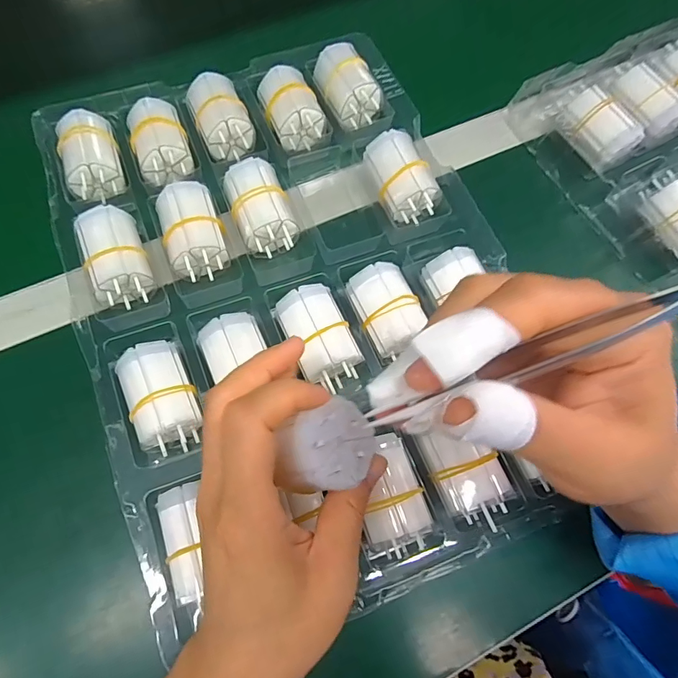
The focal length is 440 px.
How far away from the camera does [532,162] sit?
40.0 cm

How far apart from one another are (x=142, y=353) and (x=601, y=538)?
0.272m

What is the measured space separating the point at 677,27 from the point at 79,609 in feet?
2.694

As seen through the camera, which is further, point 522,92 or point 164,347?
point 522,92

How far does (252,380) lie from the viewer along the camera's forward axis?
0.191 metres

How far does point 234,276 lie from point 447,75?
108.1 centimetres

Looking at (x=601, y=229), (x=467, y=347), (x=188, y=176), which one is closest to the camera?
(x=467, y=347)

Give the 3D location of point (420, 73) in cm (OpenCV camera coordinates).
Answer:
(20.0, -67.1, 120.8)

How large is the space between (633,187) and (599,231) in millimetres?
67

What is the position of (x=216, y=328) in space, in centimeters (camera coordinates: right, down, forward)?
(-7.5, -0.6, 26.3)

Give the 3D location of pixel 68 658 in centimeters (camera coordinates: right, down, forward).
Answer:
(-28.2, 33.2, 41.2)

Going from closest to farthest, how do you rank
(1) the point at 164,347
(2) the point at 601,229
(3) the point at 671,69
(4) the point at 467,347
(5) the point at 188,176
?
(4) the point at 467,347, (1) the point at 164,347, (5) the point at 188,176, (2) the point at 601,229, (3) the point at 671,69

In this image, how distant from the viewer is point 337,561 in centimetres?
17.3

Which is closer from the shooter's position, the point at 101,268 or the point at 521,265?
the point at 101,268

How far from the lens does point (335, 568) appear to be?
0.171 metres

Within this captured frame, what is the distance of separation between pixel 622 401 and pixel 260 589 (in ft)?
0.453

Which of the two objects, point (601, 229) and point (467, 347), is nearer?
point (467, 347)

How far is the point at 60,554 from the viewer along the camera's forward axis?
43.8cm

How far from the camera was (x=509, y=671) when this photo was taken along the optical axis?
0.855 ft

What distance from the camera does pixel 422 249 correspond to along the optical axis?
1.107 ft

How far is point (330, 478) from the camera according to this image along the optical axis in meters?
0.175

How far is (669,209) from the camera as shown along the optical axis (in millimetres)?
355

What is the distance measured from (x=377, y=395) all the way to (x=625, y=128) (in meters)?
0.350
